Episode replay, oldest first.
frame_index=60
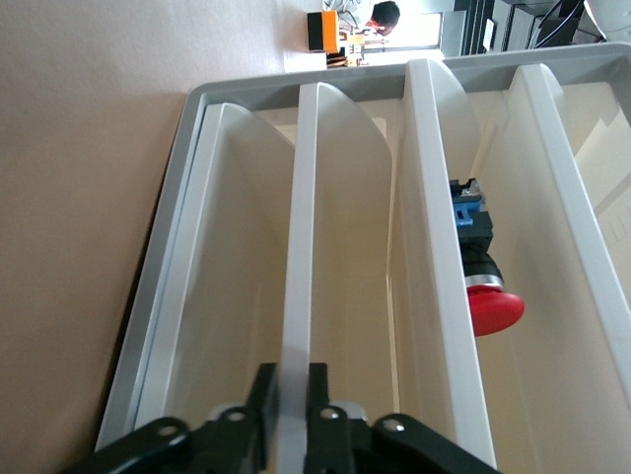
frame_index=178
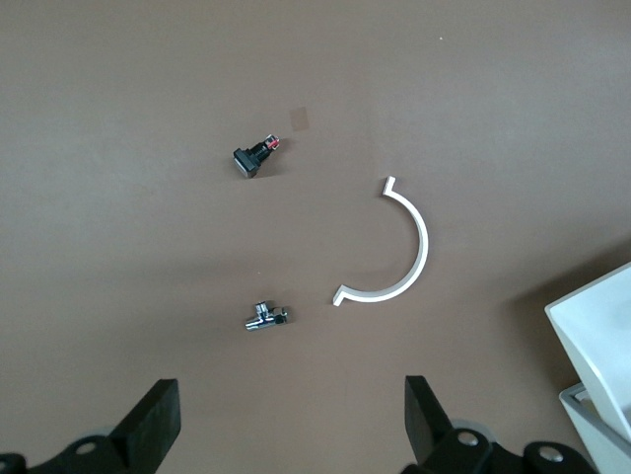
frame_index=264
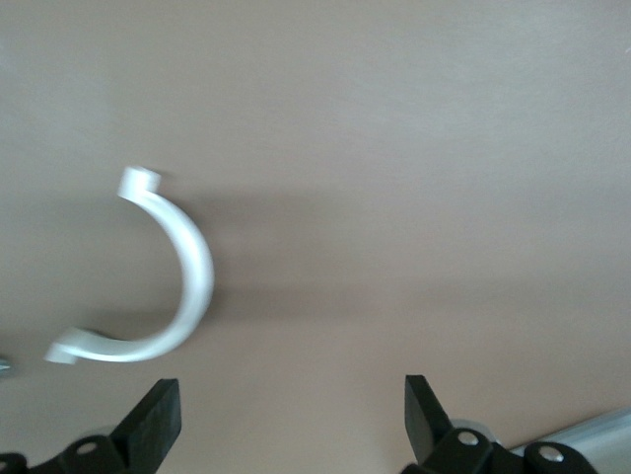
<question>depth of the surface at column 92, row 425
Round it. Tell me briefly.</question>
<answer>39 cm, roughly.</answer>
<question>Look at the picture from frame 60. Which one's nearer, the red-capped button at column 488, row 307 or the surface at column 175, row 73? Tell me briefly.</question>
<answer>Going with the red-capped button at column 488, row 307.</answer>
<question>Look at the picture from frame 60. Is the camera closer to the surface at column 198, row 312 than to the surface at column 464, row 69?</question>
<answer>Yep.</answer>
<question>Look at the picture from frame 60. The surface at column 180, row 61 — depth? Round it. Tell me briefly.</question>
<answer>Estimated at 26 cm.</answer>
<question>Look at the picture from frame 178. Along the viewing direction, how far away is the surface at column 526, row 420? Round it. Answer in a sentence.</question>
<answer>It's roughly 58 cm from the lens.</answer>
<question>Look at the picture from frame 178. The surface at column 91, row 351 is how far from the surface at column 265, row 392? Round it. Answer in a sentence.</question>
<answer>I get 27 cm.</answer>
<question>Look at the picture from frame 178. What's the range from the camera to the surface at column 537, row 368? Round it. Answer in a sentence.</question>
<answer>The surface at column 537, row 368 sits about 57 cm away.</answer>
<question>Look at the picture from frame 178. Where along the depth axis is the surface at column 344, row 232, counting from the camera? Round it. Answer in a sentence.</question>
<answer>That's 54 cm.</answer>
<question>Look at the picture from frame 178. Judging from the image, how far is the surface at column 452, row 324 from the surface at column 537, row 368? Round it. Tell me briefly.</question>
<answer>About 15 cm.</answer>
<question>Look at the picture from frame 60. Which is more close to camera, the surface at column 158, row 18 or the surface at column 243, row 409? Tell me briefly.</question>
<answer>the surface at column 243, row 409</answer>
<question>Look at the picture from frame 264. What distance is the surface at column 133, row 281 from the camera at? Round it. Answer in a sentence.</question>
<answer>It's 35 cm away.</answer>
